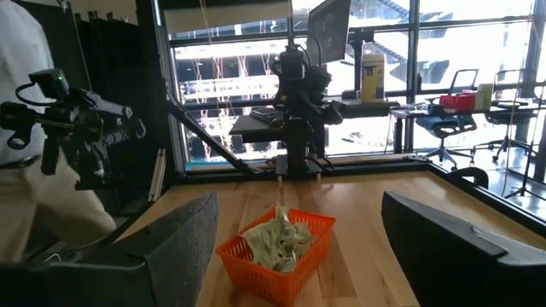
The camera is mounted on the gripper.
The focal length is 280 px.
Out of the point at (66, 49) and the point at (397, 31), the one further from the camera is the point at (397, 31).
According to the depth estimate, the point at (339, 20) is 152 centimetres from the camera.
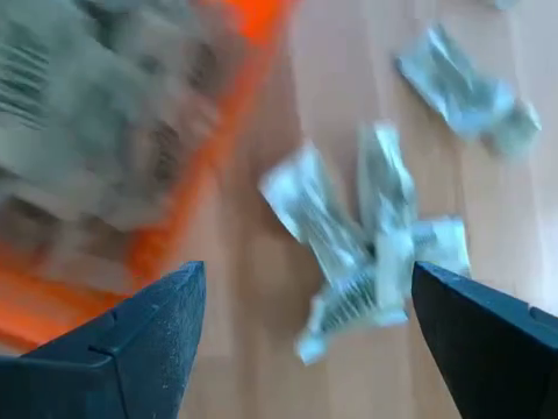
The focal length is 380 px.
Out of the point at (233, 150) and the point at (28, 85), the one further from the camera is the point at (233, 150).
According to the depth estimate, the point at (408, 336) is 19 centimetres from the camera.
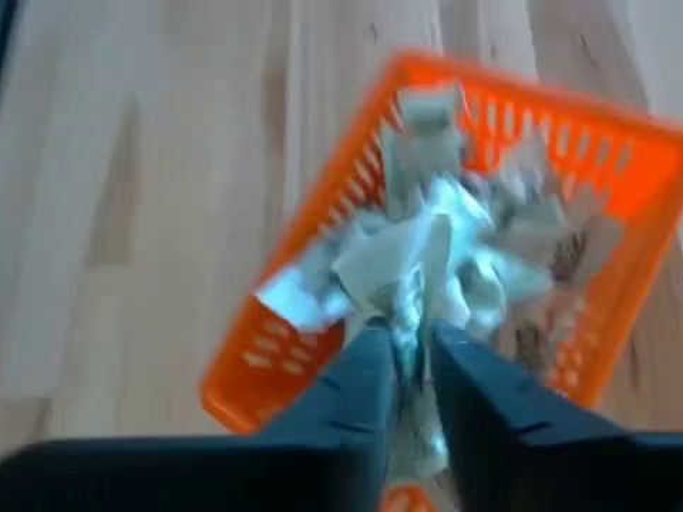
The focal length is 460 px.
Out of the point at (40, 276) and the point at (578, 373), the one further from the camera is the point at (40, 276).
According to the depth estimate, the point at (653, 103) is 19 centimetres from the camera.
